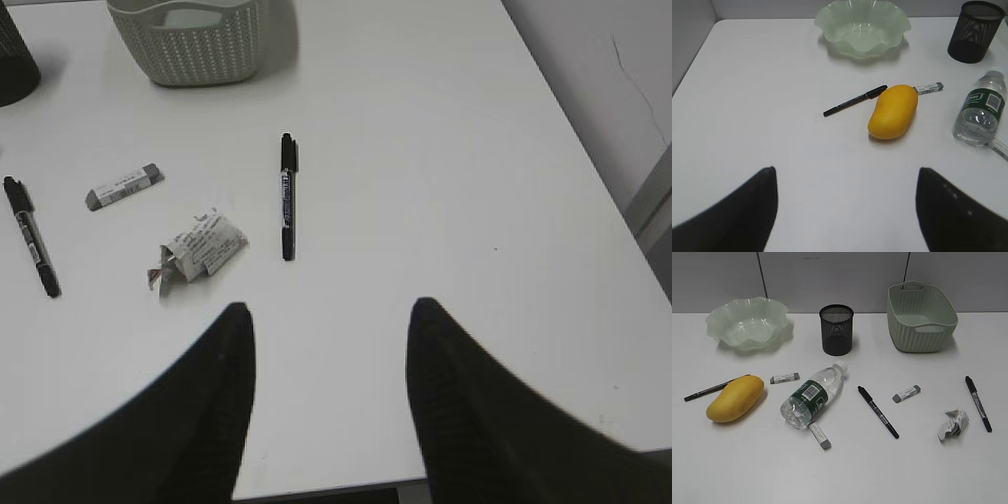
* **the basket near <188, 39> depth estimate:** 0.478 meters
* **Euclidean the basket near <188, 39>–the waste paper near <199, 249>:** 0.223 meters
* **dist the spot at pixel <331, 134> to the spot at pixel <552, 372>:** 0.280 meters
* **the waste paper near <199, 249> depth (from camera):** 0.375 meters
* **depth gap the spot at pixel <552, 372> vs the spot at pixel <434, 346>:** 0.255 meters
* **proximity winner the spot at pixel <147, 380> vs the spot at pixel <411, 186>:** the spot at pixel <147, 380>
